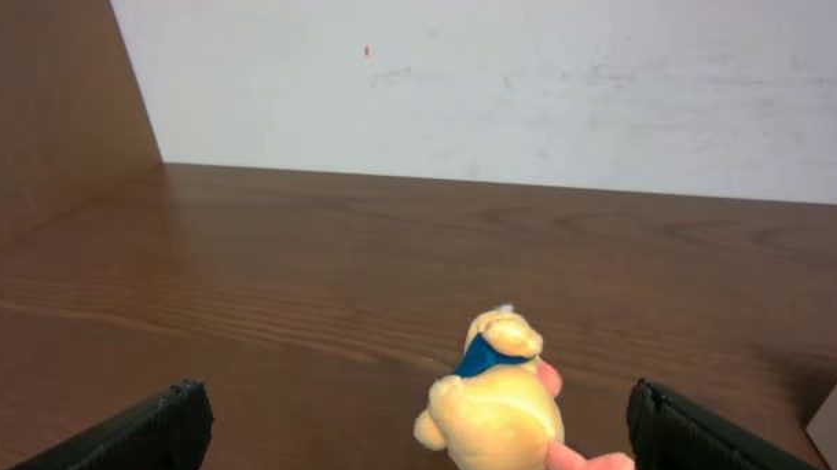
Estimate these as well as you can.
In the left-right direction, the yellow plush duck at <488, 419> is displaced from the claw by 38 mm to the right.
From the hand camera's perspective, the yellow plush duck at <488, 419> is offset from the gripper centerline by 103 mm down.
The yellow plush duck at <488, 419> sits 223 mm from the camera.
